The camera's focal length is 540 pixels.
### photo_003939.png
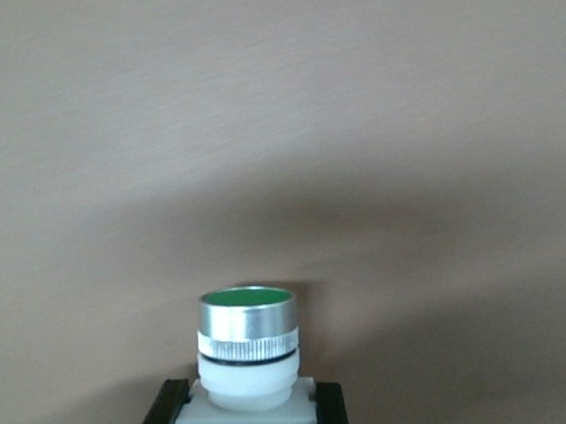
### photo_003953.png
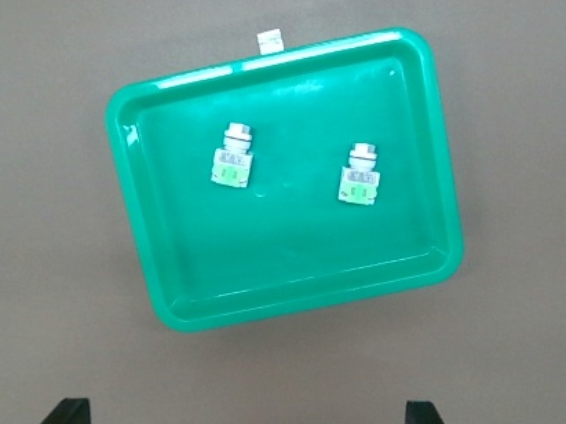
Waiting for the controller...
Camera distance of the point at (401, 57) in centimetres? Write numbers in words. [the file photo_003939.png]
Seventeen centimetres.

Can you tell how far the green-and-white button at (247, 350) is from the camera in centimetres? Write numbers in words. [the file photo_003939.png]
Fourteen centimetres.

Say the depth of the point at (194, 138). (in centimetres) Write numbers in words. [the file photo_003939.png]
Seventeen centimetres.

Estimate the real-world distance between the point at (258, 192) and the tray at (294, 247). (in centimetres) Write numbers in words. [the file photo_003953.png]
Seven centimetres.

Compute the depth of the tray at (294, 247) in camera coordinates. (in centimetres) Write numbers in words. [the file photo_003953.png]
Fifty-eight centimetres.

